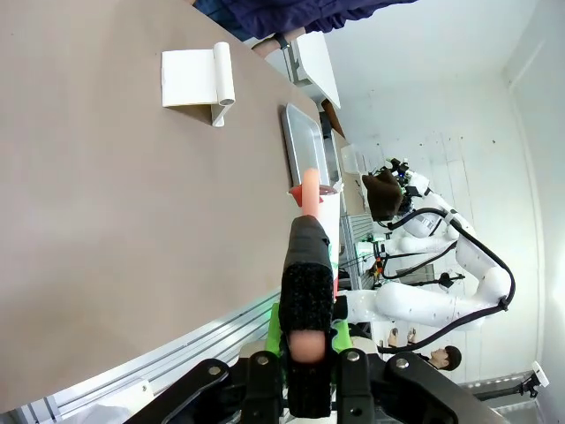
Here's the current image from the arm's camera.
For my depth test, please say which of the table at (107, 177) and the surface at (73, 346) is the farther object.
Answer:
the table at (107, 177)
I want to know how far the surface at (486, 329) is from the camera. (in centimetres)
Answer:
318.3 cm
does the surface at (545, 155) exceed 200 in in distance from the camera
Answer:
nope
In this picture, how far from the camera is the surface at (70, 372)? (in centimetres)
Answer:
25.0 cm
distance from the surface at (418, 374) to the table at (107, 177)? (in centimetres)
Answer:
37.3 cm
